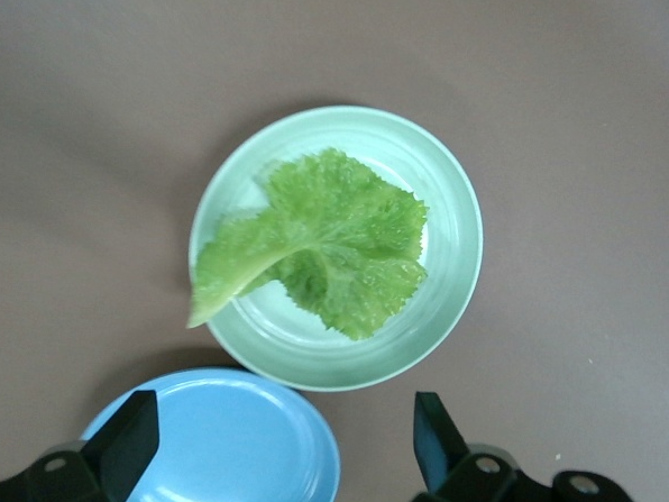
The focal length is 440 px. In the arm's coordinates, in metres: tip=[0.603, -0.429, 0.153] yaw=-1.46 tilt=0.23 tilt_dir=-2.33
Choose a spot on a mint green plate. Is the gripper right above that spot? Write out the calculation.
Mint green plate: pixel (281, 341)
Where the gripper would land: (266, 285)
Offset right in the image ~ 0.008 m
Offset up in the image ~ -0.045 m
Image right, in the arm's axes = (cos(yaw), sin(yaw)) = (cos(-1.46), sin(-1.46)) = (0.111, -0.994)
Image up, in the arm's axes = (-sin(yaw), cos(yaw)) = (0.994, 0.111)
Move = offset right * image right + offset up * image up = 0.008 * (0.111, -0.994) + (-0.045) * (0.994, 0.111) = (-0.044, -0.013) m
New position = tip + move = (0.603, -0.429) + (-0.044, -0.013) = (0.559, -0.442) m
Distance to move = sqrt((-0.044)**2 + (-0.013)**2) = 0.046 m
Lined up (within 0.02 m)? 0.046 >= 0.02, so no
